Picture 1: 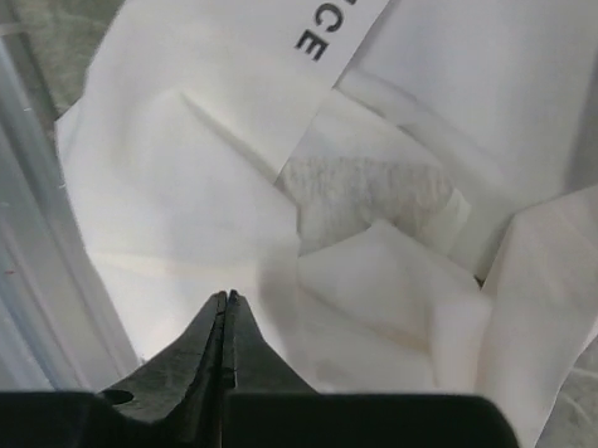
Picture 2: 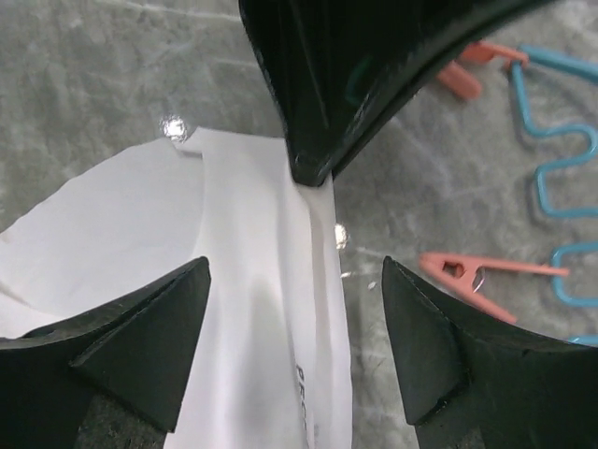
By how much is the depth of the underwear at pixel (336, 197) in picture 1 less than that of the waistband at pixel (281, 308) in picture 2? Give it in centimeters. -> 4.7
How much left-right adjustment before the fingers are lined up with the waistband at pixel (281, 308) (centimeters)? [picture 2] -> left: 0.9
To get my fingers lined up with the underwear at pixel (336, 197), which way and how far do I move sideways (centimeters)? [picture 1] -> right: 3.4
